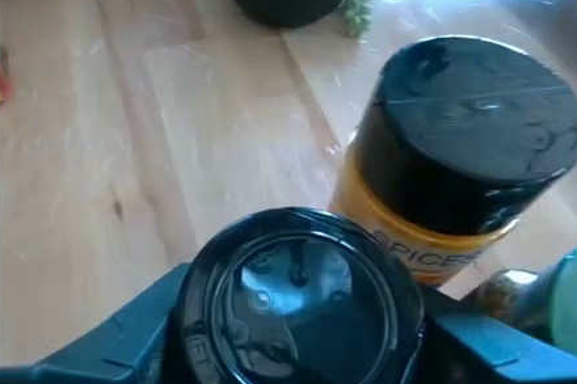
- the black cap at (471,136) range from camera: 8.5 cm
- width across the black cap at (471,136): 3.9 cm
